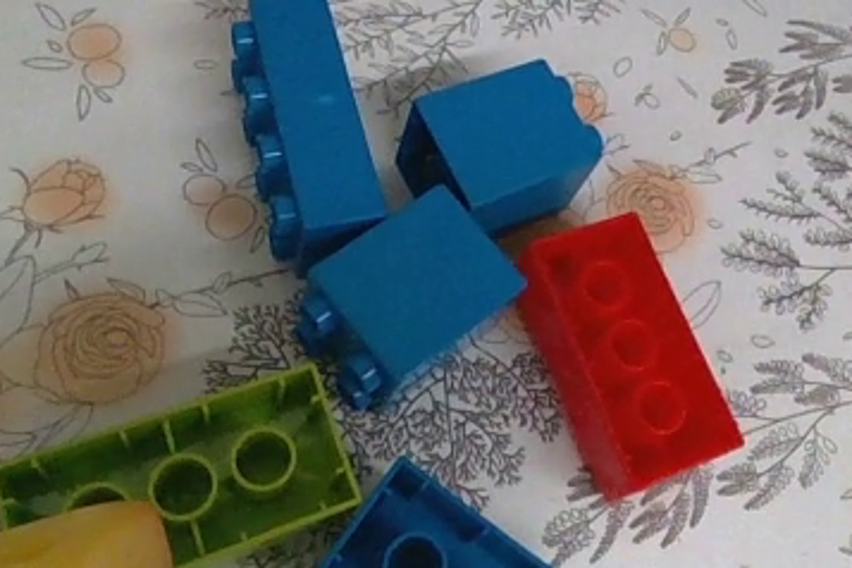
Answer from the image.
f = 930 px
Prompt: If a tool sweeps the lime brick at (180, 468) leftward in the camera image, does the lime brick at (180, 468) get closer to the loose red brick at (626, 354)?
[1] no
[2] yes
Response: [1] no

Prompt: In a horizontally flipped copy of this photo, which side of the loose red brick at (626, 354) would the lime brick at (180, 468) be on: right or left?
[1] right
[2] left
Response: [1] right

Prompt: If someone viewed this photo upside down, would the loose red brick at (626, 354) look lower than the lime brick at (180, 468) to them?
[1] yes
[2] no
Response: [1] yes

